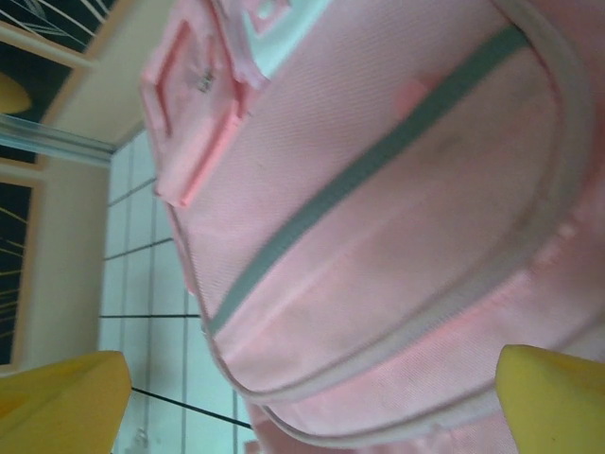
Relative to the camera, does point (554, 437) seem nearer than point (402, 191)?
Yes

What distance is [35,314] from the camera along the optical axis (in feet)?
2.102

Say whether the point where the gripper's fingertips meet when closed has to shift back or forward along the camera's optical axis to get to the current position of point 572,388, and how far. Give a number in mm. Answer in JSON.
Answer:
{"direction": "back", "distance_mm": 26}

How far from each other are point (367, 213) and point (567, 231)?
0.231 ft

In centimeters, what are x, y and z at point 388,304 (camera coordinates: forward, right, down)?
(15.1, 3.5, 3.0)

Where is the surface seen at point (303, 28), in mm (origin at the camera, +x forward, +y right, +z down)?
(185, 1, -101)

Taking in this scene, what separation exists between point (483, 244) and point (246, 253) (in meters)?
0.127

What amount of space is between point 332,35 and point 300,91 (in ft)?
0.094

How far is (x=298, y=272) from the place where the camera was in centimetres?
18.0

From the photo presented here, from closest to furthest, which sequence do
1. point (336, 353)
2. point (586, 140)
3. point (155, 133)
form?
point (586, 140), point (336, 353), point (155, 133)

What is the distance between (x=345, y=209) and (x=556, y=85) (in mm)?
86

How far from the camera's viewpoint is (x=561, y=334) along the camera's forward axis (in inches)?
4.65

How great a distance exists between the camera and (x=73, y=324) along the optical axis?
2.203 ft

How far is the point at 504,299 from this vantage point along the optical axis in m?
0.125

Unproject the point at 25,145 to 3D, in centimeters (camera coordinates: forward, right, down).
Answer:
(65.7, -49.3, -15.3)

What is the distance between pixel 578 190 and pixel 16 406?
0.153 metres

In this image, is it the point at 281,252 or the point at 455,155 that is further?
the point at 281,252

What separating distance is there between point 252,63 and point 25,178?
65.5 cm

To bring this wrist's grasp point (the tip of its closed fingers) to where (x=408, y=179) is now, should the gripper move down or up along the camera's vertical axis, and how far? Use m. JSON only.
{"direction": "up", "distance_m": 0.055}

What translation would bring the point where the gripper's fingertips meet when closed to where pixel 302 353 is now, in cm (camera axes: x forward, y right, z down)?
(8.5, -0.2, 2.4)

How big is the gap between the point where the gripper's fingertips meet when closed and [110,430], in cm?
4.9

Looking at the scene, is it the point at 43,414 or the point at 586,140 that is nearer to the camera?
the point at 43,414

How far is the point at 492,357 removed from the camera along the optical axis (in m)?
0.129

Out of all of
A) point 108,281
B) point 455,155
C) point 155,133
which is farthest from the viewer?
point 108,281

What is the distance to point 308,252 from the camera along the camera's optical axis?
0.583 ft

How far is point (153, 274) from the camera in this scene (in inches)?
20.42

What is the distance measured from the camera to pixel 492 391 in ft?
0.426
